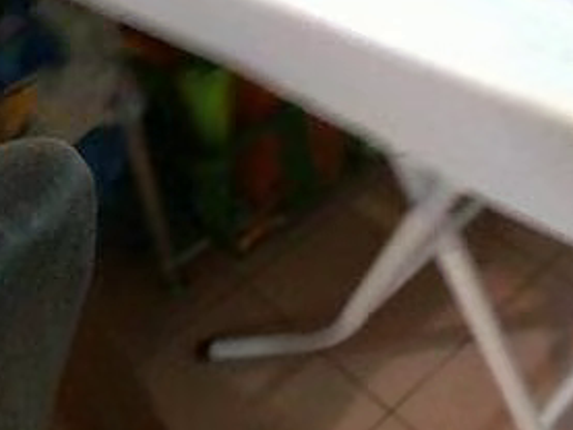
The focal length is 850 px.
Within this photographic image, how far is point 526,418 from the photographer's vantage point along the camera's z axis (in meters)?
0.741

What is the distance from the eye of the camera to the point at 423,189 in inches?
25.85

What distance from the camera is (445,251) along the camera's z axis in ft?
2.261

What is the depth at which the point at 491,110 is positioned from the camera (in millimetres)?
213

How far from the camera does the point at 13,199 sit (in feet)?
0.262

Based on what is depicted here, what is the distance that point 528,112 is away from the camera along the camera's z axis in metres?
0.203

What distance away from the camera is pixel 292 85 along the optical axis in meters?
0.283

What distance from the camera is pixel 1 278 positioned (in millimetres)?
71
